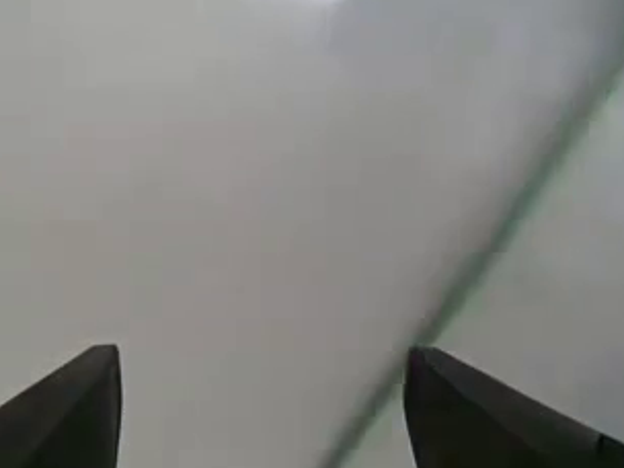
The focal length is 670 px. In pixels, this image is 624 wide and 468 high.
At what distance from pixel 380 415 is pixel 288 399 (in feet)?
0.100

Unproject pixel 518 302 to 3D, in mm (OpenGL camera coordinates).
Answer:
(61, -21, -212)

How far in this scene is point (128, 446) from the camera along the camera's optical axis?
0.762ft

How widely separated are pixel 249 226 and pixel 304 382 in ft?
0.181

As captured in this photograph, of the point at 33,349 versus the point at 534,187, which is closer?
the point at 534,187

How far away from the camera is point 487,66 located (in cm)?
20.4

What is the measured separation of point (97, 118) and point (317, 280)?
0.091 m

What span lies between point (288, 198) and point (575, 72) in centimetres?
8.8

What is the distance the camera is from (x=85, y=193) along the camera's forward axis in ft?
0.723

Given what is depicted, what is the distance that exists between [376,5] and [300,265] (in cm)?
8.2

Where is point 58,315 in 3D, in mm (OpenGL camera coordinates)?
(-92, -29, -228)

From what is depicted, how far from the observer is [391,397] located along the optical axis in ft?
0.721

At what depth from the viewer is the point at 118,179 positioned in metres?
0.219

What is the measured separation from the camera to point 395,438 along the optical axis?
0.222m

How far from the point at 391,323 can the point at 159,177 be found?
89 mm

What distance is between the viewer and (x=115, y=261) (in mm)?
223

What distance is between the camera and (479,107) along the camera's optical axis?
0.673 feet

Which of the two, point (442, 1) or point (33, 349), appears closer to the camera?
point (442, 1)

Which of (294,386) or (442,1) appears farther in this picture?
(294,386)

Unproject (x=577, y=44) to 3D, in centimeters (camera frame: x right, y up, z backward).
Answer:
(7.2, 5.2, -20.1)

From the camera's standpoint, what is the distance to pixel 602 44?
20.0cm
